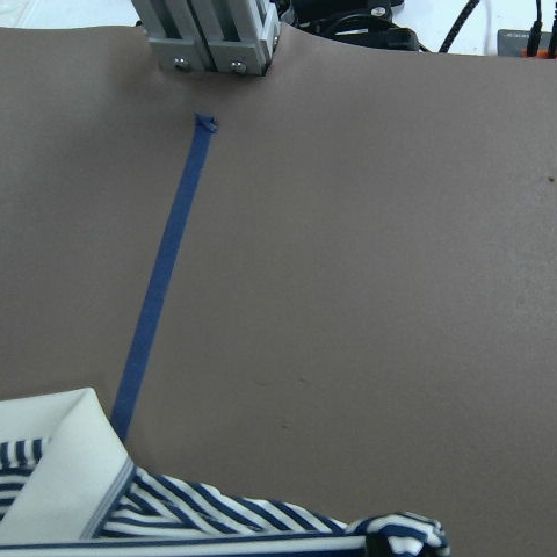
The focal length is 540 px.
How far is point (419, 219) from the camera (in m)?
0.268
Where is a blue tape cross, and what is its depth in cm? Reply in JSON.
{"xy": [129, 389], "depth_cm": 24.5}
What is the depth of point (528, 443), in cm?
22.6
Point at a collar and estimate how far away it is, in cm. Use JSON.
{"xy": [82, 475], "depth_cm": 22.1}
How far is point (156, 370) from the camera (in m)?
0.247
